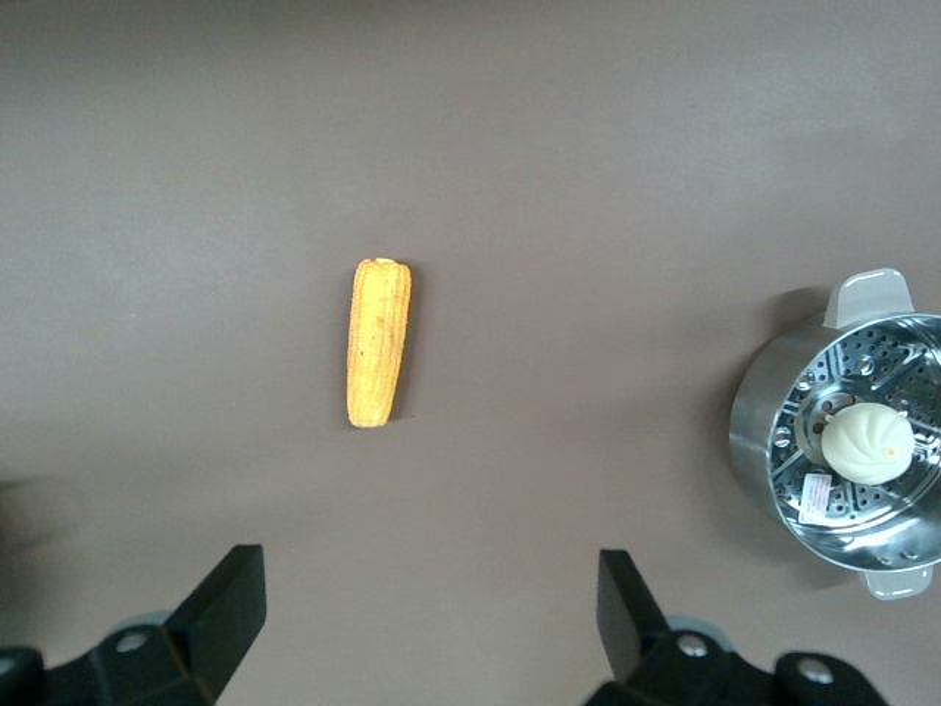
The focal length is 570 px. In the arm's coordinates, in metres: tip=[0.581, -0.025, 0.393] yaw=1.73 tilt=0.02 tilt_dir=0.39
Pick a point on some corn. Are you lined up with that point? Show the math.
Corn: at (384, 280)
Going straight down, the gripper lands at: (457, 361)
Gap right in the image ≈ -0.061 m
Gap up in the image ≈ 0.081 m
Image right, in the arm's axes = (cos(yaw), sin(yaw)) = (cos(1.73), sin(1.73)) = (-0.159, 0.987)
Image up, in the arm's axes = (-sin(yaw), cos(yaw)) = (-0.987, -0.159)
Move = gap right × image right + gap up × image up = -0.061 × (-0.159, 0.987) + 0.081 × (-0.987, -0.159) = (-0.070, -0.073) m
New position = tip + move = (0.581, -0.025) + (-0.070, -0.073) = (0.511, -0.098) m
Distance to move = √((-0.070)² + (-0.073)²) = 0.101 m
Lined up (within 0.02 m)? 0.101 ≥ 0.02, so no
